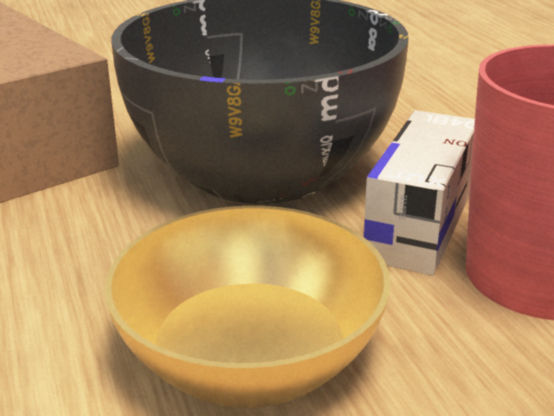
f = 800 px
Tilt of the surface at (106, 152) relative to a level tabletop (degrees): 90 degrees
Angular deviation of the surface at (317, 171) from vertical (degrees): 30 degrees
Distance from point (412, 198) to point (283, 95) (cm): 7 cm
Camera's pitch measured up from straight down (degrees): 61 degrees
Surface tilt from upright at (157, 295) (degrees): 34 degrees
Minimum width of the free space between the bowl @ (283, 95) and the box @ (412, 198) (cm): 1 cm
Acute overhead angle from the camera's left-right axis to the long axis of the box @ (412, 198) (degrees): 67 degrees
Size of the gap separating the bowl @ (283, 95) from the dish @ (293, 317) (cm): 3 cm
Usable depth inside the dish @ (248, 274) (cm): 3 cm
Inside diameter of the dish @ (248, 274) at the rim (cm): 10 cm
